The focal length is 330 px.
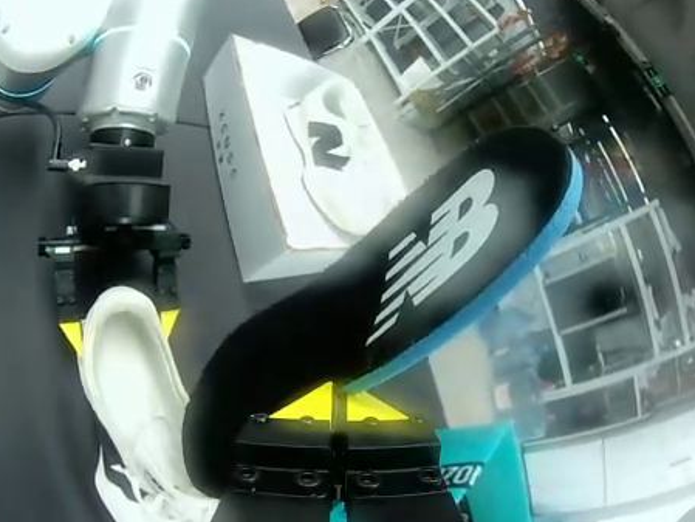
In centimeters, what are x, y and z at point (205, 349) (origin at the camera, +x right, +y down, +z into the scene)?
(-15.6, 9.6, 32.6)

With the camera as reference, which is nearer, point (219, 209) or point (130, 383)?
point (130, 383)

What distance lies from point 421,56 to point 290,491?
4.136 meters

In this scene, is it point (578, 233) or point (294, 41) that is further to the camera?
point (578, 233)

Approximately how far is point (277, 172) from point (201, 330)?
0.937ft

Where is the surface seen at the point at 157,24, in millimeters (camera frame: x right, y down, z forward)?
(-155, -195, 180)

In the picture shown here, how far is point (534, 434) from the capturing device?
2169 mm

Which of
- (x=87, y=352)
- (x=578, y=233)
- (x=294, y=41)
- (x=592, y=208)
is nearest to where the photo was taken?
(x=87, y=352)

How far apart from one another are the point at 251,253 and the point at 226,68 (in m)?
0.293

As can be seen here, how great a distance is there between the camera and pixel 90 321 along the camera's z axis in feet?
0.606

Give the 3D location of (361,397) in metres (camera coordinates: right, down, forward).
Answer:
(0.005, 0.045, 0.101)

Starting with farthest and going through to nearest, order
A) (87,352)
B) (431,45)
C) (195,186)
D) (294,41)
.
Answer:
(431,45) → (294,41) → (195,186) → (87,352)

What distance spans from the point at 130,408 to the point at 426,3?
14.945 feet

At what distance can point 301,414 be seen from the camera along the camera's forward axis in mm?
90

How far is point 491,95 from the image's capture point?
3.021 metres

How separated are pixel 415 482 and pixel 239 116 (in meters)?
0.431

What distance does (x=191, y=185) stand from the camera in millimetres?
389

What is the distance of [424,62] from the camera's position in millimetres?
2898

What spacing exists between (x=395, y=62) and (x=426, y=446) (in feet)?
13.877

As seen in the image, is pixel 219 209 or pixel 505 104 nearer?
pixel 219 209

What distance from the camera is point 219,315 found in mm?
353

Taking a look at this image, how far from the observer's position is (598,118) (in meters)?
3.103

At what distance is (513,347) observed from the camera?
8.025ft
